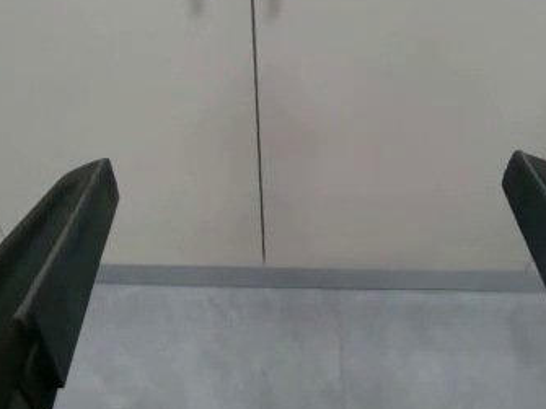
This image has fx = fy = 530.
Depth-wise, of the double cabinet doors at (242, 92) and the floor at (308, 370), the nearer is the double cabinet doors.
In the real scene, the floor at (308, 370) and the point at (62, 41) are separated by 21.4in, point to point.
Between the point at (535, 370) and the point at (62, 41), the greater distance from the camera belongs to the point at (535, 370).
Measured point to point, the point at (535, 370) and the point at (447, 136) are 15.4in apart.
